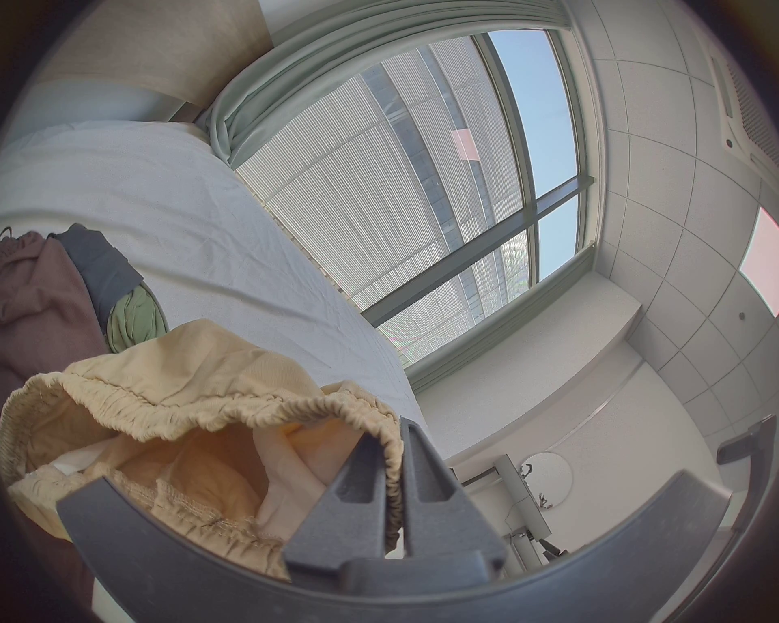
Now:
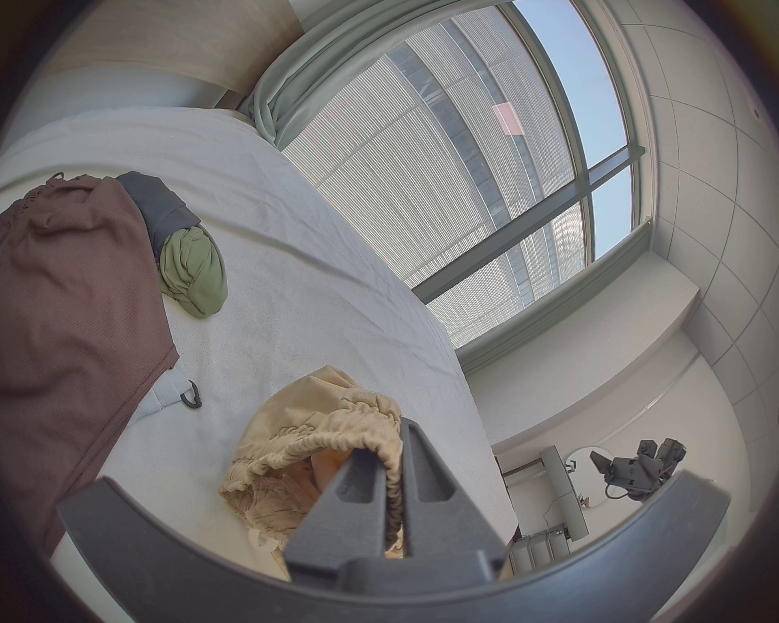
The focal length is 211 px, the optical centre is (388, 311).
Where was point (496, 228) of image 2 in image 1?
[448, 248]
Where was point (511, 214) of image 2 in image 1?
[463, 234]
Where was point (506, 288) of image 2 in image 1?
[456, 302]
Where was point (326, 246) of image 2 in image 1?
[274, 279]
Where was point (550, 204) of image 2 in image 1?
[501, 230]
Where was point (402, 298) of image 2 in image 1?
[351, 326]
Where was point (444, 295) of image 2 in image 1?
[397, 314]
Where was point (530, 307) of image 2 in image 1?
[479, 322]
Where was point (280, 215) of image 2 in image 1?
[226, 250]
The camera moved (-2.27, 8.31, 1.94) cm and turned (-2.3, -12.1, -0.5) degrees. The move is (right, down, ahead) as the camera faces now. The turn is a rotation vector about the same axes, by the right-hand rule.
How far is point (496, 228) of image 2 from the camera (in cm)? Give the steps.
In image 1: (448, 248)
Lens distortion: too large to triangulate
Depth by eye ≈ 136.9 cm
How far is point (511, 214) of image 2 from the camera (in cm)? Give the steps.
In image 1: (463, 234)
Lens distortion: too large to triangulate
Depth by eye ≈ 131.5 cm
